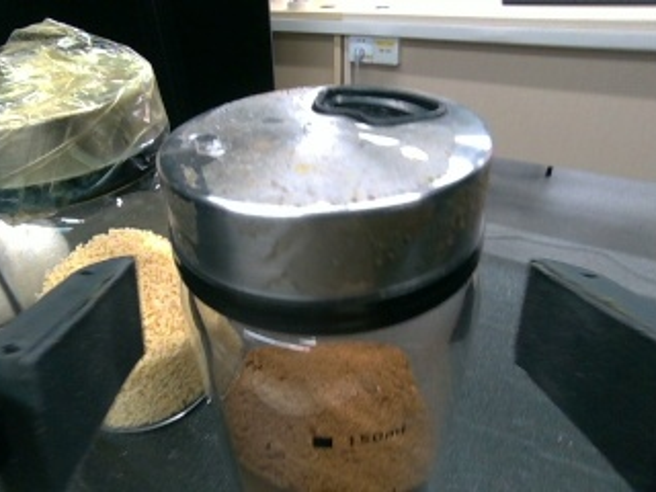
How far away does pixel column 152, row 277 sit from the point where this was shot? In this image, the depth of pixel column 152, row 277 is roughly 12 cm.
How far away does pixel column 497, row 376 sit from the point where this was shot? In this image, the depth of pixel column 497, row 376 is roughly 16 cm.
How far away does pixel column 390, row 160 sit from the point where this was shot? In this image, the depth of pixel column 390, row 160 is roughly 6 cm.
How far away does pixel column 27, row 52 sit from the point where this was shot? In this image, the depth of pixel column 27, row 52 is roughly 10 cm.
How far away does pixel column 255, row 35 sit from the point where this was shot? In this image, the depth of pixel column 255, row 35 is roughly 119 cm.
How far away does pixel column 568, row 115 sit from the point where this was shot? In this image, the depth of pixel column 568, row 115 is roughly 134 cm.
What's the camera depth reading for pixel column 501, row 52? The estimated depth of pixel column 501, row 52 from the camera is 134 cm.
Pixel column 27, row 52 to pixel column 501, row 52, how far? Going straight from pixel column 27, row 52 to pixel column 501, row 52 covers 146 cm.
